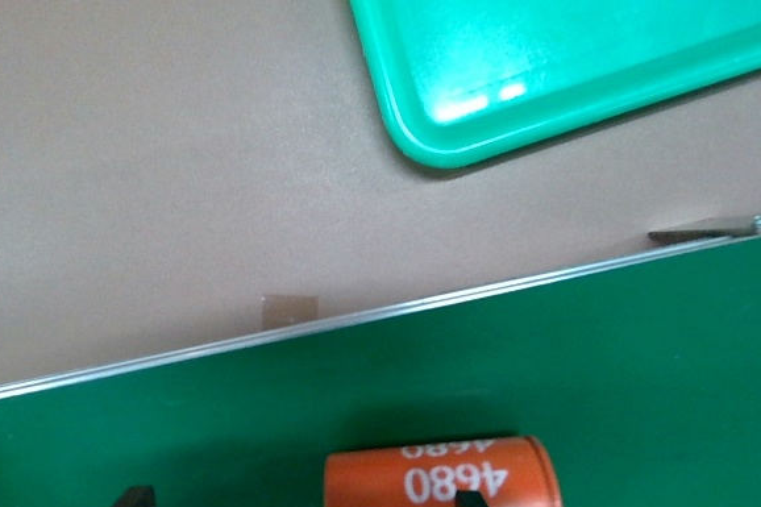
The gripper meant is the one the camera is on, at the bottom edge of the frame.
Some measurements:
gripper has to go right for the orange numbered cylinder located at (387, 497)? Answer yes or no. Yes
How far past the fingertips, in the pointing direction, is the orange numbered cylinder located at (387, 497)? Approx. 1.3 centimeters
